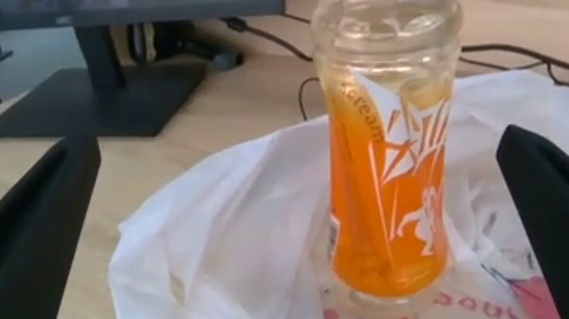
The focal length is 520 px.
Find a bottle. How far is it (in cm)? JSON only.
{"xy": [387, 16], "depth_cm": 21.4}
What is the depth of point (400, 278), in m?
0.28
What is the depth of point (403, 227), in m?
0.27
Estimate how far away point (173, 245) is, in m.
0.28
